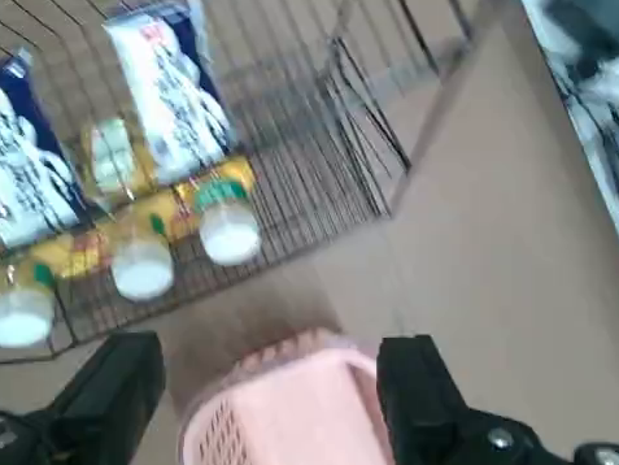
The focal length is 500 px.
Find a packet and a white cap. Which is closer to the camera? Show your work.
Packet: pixel (8, 146), depth ≈ 23.5 cm
White cap: pixel (230, 230), depth ≈ 34.5 cm
Comparison: 23.5 < 34.5
Closer to the camera: packet
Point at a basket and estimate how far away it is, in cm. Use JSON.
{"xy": [293, 422], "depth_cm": 59.5}
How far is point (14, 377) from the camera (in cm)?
58.1
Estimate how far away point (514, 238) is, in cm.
62.5
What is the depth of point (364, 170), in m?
0.62
